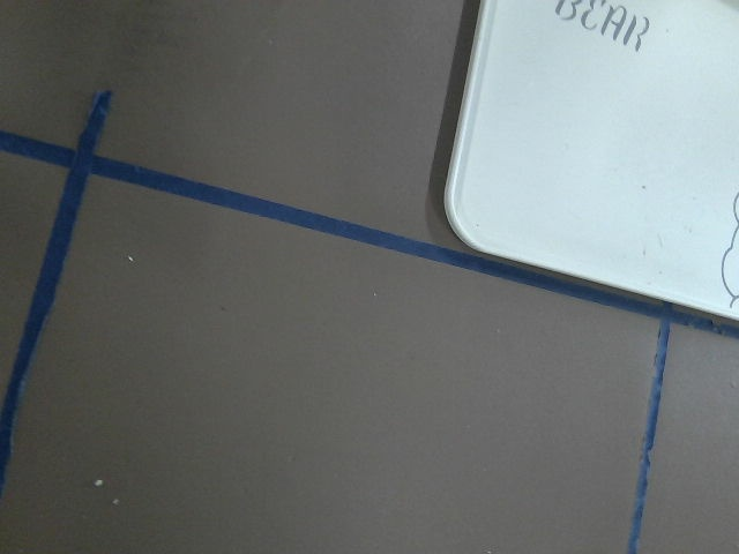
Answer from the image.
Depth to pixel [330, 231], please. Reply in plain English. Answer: Seen from the camera, pixel [330, 231] lies at a depth of 31.5 centimeters.
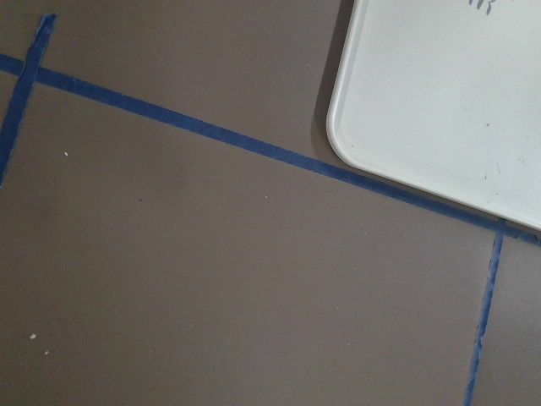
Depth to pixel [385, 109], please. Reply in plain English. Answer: Seen from the camera, pixel [385, 109] lies at a depth of 32.3 centimeters.
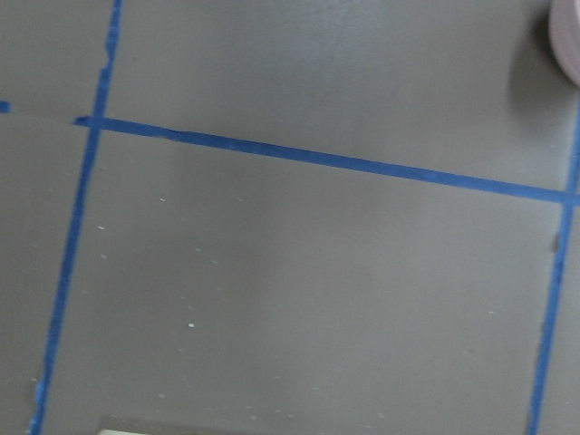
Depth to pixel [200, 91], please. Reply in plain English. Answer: Seen from the camera, pixel [200, 91] lies at a depth of 34.9 centimeters.
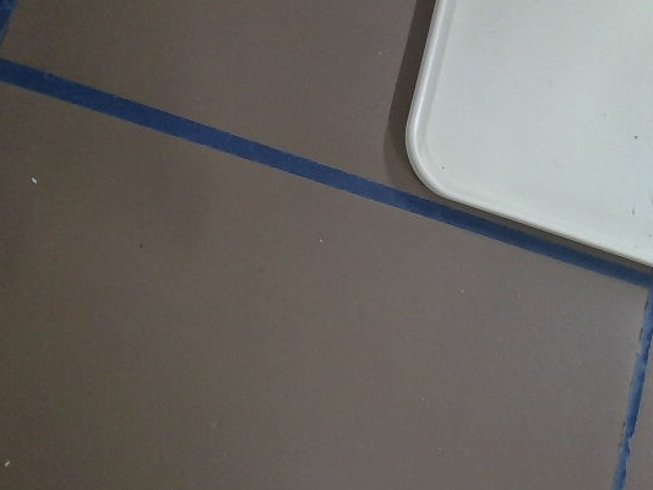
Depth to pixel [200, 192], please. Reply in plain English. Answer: Seen from the camera, pixel [200, 192] lies at a depth of 28.1 centimeters.
